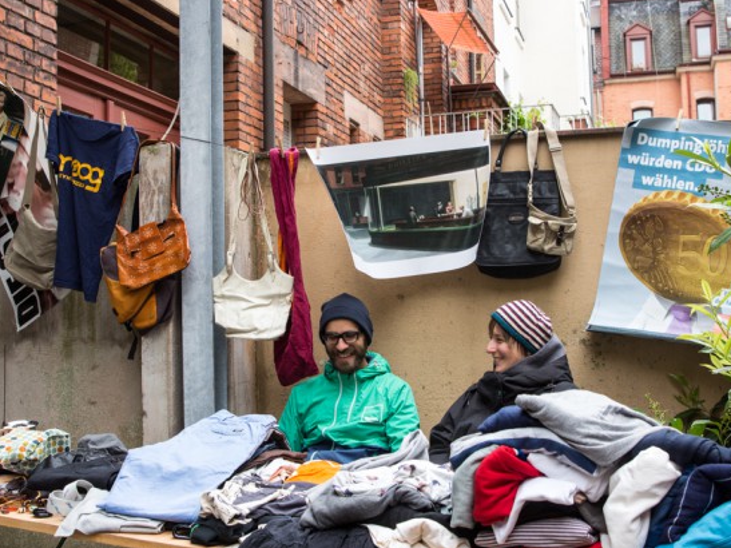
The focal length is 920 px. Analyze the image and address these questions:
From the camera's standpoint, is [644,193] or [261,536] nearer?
[261,536]

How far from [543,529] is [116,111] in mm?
5179

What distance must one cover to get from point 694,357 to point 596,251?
2.28ft

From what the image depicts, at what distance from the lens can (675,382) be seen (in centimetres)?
447

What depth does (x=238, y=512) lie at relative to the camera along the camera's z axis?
320 cm

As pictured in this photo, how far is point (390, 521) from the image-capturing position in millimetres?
2980

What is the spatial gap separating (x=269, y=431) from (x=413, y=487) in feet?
3.59

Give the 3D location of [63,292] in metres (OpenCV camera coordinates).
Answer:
(-1.66, 0.10, 5.08)

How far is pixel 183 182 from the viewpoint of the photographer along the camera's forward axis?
4.50m

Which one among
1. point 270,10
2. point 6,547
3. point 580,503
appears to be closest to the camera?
point 580,503

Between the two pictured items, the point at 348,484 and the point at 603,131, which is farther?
the point at 603,131

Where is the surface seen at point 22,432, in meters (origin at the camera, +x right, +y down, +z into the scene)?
(-1.63, 0.75, 4.40)

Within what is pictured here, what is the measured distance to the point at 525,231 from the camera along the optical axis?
15.1 ft

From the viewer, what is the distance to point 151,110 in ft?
24.1

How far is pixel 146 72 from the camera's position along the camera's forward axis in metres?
7.43

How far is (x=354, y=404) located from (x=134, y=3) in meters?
4.11

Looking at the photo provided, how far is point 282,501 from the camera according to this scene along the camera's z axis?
130 inches

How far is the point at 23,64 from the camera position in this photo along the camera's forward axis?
555cm

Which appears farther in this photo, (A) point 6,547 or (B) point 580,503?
(A) point 6,547

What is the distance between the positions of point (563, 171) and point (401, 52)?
25.1 feet

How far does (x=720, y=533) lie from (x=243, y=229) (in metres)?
3.21

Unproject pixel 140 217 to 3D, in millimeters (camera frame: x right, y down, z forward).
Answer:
(-1129, -286, 4643)

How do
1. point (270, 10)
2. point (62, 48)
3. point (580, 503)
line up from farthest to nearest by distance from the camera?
point (270, 10) > point (62, 48) > point (580, 503)
